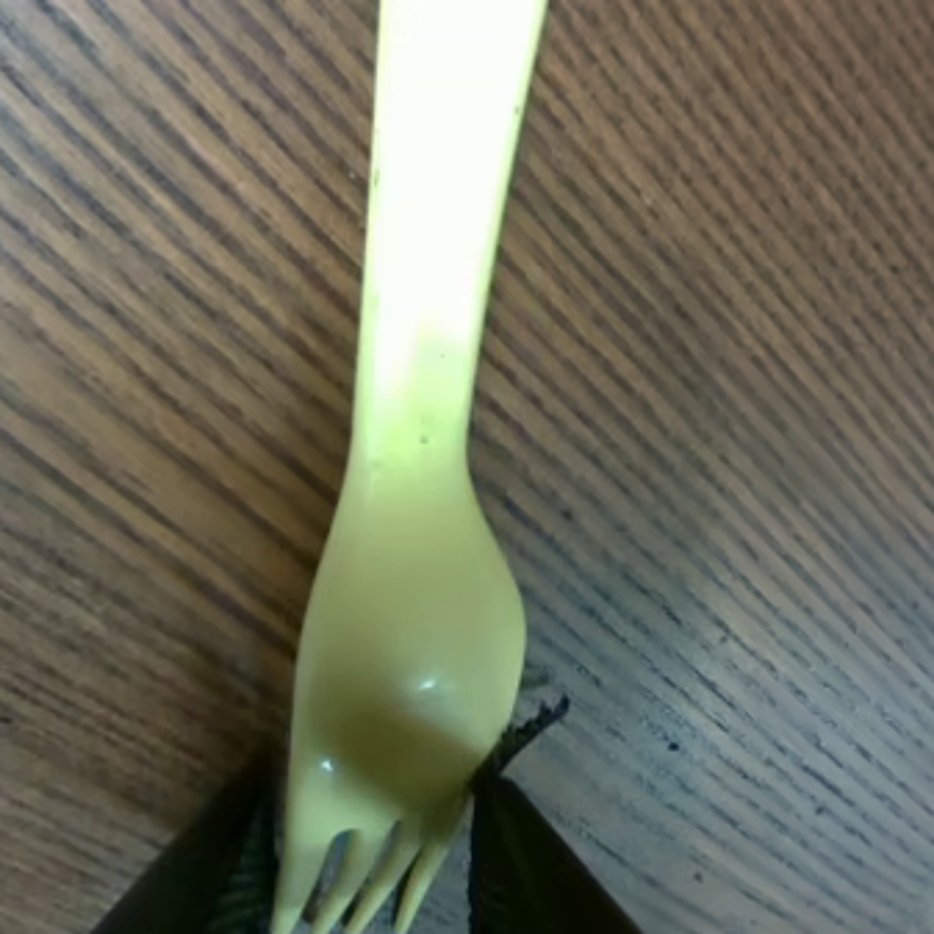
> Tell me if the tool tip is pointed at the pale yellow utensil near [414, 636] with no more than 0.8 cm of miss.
No
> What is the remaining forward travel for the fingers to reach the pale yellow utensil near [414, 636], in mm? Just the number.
6
